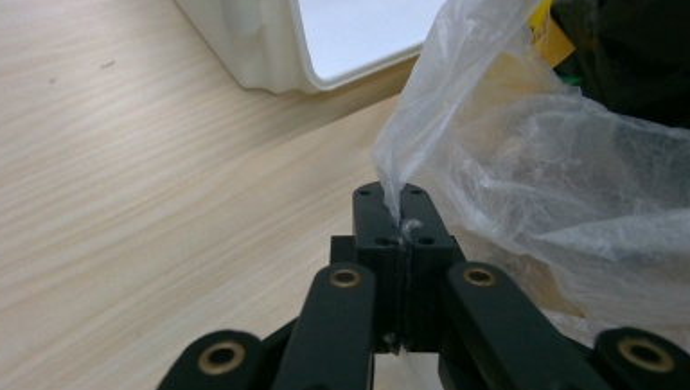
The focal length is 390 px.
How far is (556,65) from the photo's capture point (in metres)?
0.18

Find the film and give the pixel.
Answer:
(477, 114)

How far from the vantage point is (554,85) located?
6.86 inches

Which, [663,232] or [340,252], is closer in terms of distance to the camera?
[340,252]

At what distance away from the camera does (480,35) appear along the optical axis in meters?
0.13

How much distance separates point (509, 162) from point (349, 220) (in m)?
0.08

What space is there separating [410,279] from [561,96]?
138 millimetres

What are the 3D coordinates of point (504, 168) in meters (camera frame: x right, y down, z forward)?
(0.072, -0.012, 0.173)

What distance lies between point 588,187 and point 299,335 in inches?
6.00

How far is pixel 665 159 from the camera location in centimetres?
15.1

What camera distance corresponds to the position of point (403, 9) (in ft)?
1.05

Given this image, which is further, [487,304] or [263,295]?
[263,295]

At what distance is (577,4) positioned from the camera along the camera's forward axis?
16.6cm

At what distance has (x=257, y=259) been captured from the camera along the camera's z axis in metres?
0.19

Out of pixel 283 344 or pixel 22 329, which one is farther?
pixel 22 329

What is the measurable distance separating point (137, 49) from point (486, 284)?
0.29 meters

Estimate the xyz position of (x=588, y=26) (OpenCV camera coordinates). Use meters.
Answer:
(0.106, -0.073, 0.164)

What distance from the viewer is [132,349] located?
161mm
